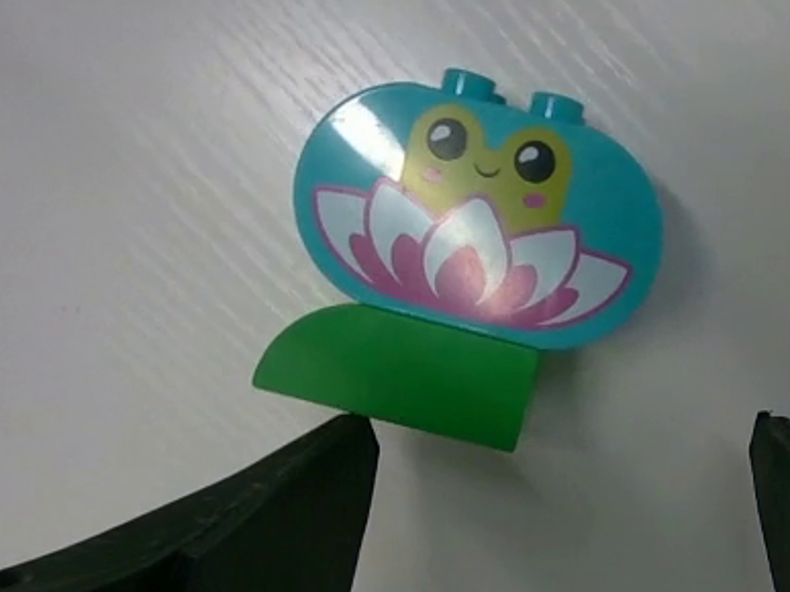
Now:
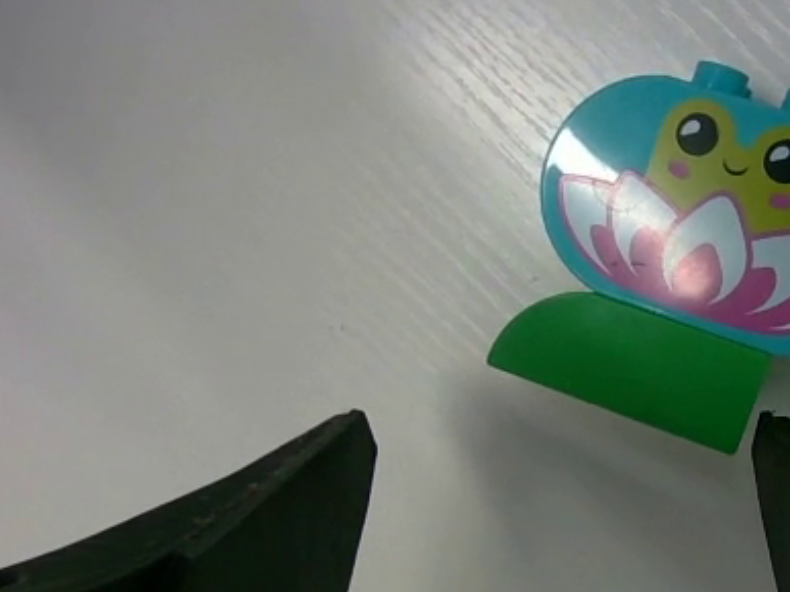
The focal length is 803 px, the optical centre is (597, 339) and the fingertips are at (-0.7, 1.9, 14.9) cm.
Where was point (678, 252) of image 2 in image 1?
[439, 256]
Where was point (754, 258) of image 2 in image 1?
[514, 257]
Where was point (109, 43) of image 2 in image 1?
out of view
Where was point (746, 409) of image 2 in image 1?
[520, 406]
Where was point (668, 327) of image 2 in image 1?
[436, 332]
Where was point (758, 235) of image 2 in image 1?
[515, 234]
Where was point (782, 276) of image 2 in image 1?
[543, 272]
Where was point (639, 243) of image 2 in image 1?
[400, 250]
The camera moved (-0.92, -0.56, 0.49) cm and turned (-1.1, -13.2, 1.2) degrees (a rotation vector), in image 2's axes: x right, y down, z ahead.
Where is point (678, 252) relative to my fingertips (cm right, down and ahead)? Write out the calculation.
Match in image 1: (439, 256)
Lens distortion: small
Without the rotation = (439, 256) rotated by (1.1, 13.2, -1.2) degrees = (624, 243)
Shift in x = 624 − 678 = -54 px
Pixels from centre = 624 − 597 = 27 px
Depth = (focal length × move right − pixels from centre × move ahead) ÷ shift = (803 × (-0.92) − 27 × 0.49) ÷ (-54) = (-738.76 − 13.23) ÷ (-54) = -751.99 ÷ (-54) = 13.9 cm
Right of the camera = (x − centre x) × depth ÷ focal length = (678 − 597) × 13.9 ÷ 803 = 1.4 cm
Down from the camera = (y − centre y) × depth ÷ focal length = (252 − 339) × 13.9 ÷ 803 = -1.5 cm
Offset = (right, down, depth) − fingertips = (1.4, -1.5, 13.9) − (-0.7, 1.9, 14.9) = (2.1, -3.4, -1.0) cm
Would closing now pinch that exact spot? no
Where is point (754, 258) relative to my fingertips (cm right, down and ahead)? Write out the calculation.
Match in image 1: (514, 257)
Lens distortion: small
Without the rotation = (514, 257) rotated by (1.1, 13.2, -1.2) degrees = (698, 241)
Shift in x = 698 − 754 = -56 px
Pixels from centre = 698 − 597 = 101 px
Depth = (focal length × move right − pixels from centre × move ahead) ÷ shift = (803 × (-0.92) − 101 × 0.49) ÷ (-56) = (-738.76 − 49.49) ÷ (-56) = -788.25 ÷ (-56) = 14.1 cm
Right of the camera = (x − centre x) × depth ÷ focal length = (754 − 597) × 14.1 ÷ 803 = 2.8 cm
Down from the camera = (y − centre y) × depth ÷ focal length = (258 − 339) × 14.1 ÷ 803 = -1.4 cm
Offset = (right, down, depth) − fingertips = (2.8, -1.4, 14.1) − (-0.7, 1.9, 14.9) = (3.5, -3.3, -0.8) cm
Would closing now pinch that exact spot? no
